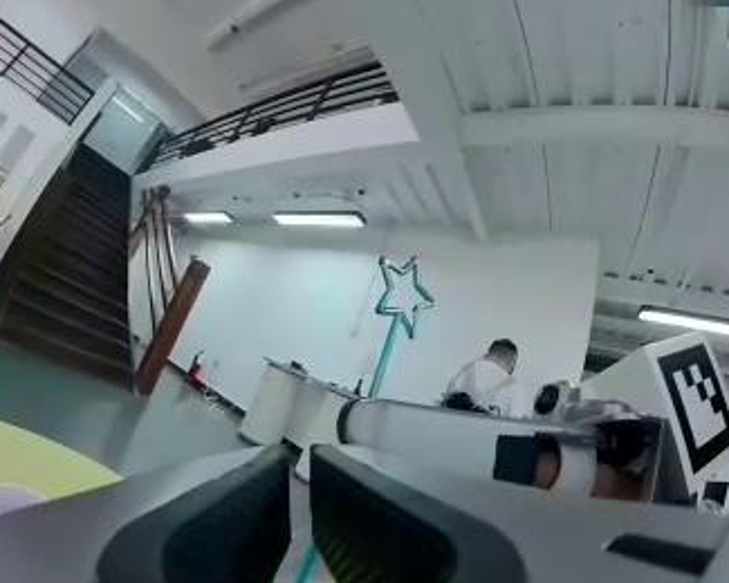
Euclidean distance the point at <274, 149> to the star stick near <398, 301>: 180 cm
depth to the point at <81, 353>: 203 cm
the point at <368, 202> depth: 342 cm
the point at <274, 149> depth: 286 cm
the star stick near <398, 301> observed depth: 314 cm
